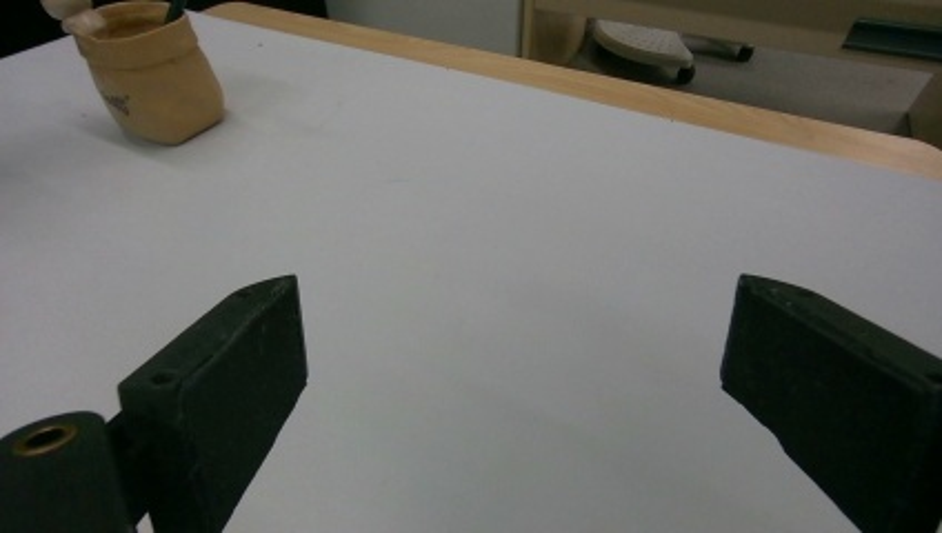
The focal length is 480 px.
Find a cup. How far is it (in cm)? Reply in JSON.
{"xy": [147, 65], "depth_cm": 31.6}
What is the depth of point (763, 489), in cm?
17.9
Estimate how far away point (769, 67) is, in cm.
175.0
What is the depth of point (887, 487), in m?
0.065
